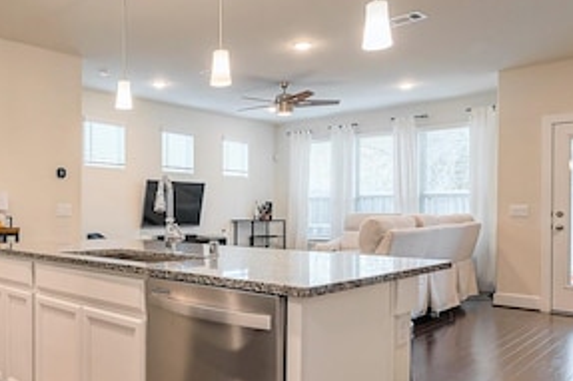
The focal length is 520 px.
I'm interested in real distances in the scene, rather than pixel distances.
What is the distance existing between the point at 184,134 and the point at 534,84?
4382mm

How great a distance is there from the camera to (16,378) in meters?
2.58

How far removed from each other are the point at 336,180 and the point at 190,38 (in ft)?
15.0

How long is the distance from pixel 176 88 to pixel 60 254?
15.1 feet

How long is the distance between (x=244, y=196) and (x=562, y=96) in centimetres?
462

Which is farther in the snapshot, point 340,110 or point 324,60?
point 340,110

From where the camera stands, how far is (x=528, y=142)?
6.52 metres

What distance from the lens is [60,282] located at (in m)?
2.31

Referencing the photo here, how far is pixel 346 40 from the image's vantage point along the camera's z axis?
16.8 feet

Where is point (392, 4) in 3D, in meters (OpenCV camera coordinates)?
(0.71, -1.38, 4.27)

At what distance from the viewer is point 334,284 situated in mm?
1667

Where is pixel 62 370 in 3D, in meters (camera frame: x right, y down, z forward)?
(-1.08, 0.88, 2.30)

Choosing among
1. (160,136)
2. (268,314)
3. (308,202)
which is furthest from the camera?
(308,202)

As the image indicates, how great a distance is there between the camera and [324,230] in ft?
29.9

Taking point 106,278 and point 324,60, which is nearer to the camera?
point 106,278

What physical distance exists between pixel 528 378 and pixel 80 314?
3051 millimetres

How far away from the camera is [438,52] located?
5722 mm

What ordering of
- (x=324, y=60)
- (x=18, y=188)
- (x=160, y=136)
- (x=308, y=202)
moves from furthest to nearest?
(x=308, y=202)
(x=160, y=136)
(x=324, y=60)
(x=18, y=188)

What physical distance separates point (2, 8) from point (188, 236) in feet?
14.9

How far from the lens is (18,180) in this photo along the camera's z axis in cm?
443

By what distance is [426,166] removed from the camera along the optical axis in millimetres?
8329

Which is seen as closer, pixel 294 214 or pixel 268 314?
pixel 268 314

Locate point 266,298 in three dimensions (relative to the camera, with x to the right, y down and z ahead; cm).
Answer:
(-8, 34, 163)
